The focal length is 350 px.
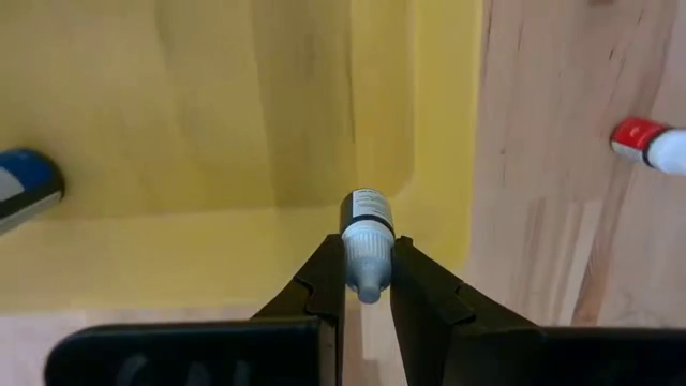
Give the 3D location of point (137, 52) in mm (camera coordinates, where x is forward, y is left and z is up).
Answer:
(164, 100, 69)

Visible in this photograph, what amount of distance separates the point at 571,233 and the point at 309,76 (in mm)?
177

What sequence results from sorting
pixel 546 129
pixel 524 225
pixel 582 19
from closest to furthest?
pixel 582 19 → pixel 546 129 → pixel 524 225

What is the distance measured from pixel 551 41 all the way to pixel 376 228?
0.138 metres

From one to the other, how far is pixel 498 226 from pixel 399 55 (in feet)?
0.377

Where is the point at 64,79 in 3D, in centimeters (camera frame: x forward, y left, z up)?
(17.1, 14.0, 5.8)

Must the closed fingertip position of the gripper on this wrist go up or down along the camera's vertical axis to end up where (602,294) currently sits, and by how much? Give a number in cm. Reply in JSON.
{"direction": "down", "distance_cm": 4.4}

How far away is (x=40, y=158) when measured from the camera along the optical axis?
0.595 feet

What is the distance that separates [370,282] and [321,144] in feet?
0.348

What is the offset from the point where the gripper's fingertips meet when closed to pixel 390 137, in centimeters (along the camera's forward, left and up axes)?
(6.9, -1.3, 4.9)

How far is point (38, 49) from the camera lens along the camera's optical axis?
0.539ft

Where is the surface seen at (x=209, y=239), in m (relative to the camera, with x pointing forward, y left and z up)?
(0.200, 0.079, -0.025)

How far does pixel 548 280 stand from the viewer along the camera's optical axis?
22.0 cm

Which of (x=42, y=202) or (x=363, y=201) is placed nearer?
(x=363, y=201)

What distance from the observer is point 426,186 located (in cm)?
18.7

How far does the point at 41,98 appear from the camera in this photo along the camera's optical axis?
0.174 m

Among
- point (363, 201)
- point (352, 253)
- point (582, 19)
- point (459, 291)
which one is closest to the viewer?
point (459, 291)

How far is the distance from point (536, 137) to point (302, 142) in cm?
12.4

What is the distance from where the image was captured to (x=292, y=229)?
197 millimetres

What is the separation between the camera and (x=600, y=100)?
0.574ft

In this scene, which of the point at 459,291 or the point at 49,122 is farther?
the point at 49,122

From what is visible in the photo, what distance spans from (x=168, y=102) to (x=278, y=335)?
175mm

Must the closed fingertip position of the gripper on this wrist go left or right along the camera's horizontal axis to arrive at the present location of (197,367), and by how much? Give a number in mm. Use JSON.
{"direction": "left", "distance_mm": 25}

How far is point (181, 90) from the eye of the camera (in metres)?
0.173

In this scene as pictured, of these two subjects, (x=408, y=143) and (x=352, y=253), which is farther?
(x=408, y=143)

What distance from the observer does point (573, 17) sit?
160 millimetres

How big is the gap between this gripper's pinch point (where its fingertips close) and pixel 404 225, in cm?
8.9
